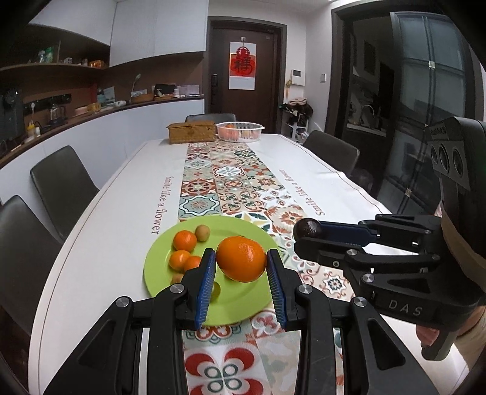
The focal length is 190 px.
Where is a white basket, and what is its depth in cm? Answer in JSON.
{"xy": [240, 131], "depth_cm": 90.2}
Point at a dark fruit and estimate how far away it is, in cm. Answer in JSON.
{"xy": [307, 228], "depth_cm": 14.4}
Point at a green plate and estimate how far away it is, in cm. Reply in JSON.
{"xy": [243, 301], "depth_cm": 23.0}
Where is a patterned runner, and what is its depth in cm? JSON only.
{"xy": [234, 182], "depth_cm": 55.0}
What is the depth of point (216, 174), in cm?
59.8
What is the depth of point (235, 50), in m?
1.72
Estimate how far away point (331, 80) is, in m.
1.45
